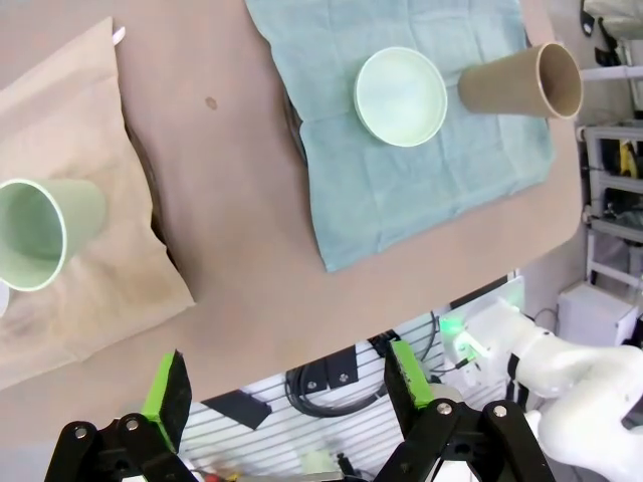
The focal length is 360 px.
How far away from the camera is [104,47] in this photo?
12.52 inches

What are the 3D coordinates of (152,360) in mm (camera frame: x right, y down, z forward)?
(-212, 148, 433)

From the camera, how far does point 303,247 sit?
1.467 feet

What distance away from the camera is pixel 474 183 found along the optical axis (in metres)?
0.470

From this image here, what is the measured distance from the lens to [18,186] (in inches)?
8.71

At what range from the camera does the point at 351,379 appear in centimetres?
67.3

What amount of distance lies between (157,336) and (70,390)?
0.172 metres

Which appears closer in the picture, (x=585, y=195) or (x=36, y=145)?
(x=36, y=145)

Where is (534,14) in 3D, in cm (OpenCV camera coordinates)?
(38.0, -40.1, 45.0)

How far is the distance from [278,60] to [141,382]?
17.27 inches

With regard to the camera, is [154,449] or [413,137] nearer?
[154,449]

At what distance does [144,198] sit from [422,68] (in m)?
0.345

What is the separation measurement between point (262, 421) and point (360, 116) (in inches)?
22.89

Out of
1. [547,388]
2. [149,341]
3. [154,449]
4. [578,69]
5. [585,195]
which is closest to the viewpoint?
[154,449]

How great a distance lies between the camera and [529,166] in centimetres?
48.3

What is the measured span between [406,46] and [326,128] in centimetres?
15.8

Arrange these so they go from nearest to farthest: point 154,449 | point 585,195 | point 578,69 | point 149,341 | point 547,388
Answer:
point 154,449 < point 578,69 < point 149,341 < point 547,388 < point 585,195

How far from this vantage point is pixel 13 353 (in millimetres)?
361

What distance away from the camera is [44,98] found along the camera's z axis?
31.1cm

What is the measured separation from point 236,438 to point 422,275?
1.603 ft

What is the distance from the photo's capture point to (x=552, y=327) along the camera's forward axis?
6.283ft

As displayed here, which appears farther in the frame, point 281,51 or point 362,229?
point 362,229

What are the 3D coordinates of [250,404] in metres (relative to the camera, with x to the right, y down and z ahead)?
(-0.117, 0.290, 0.632)
